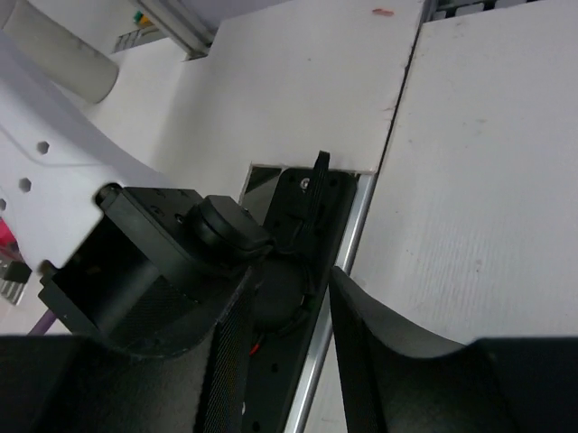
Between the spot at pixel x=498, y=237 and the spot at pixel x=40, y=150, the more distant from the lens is the spot at pixel x=498, y=237.
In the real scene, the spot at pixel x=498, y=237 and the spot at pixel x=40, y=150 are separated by 23.6 centimetres, point to point.
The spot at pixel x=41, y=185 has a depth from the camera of 14.9 centimetres.
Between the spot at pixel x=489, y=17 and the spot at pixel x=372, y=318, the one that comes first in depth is the spot at pixel x=372, y=318.
